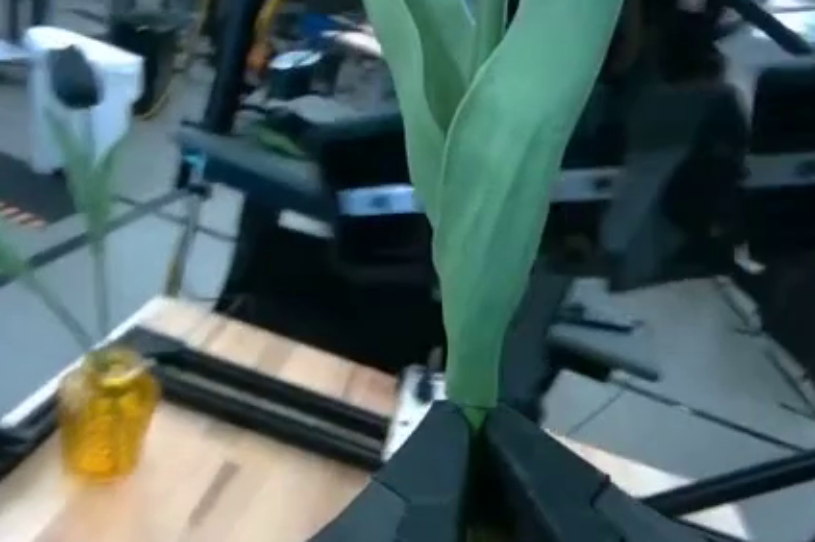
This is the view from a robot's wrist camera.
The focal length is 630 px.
Along the viewing direction, how far away is the yellow vase at pixel column 110, row 389?
A) 48.3 cm
B) 27.4 cm
C) 150.9 cm
D) 85.4 cm
=> A) 48.3 cm
Looking at this picture, how long is the yellow vase at pixel column 110, row 389?
A) 2.7 cm
B) 10.9 cm
C) 1.4 cm
D) 5.5 cm
=> B) 10.9 cm
